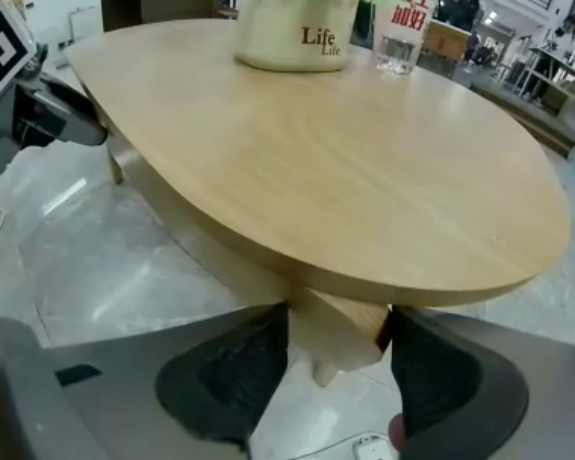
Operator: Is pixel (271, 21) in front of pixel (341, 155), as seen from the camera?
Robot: No.
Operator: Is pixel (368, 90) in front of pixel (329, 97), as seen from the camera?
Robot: No.
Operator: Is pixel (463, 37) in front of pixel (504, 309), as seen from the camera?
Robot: No.
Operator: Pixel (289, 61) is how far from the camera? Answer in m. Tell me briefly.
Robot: Depth: 0.184 m.
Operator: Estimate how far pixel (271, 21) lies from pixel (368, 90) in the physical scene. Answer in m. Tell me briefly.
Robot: Around 0.110 m.
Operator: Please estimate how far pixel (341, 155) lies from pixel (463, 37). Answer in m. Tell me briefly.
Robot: Roughly 3.133 m.
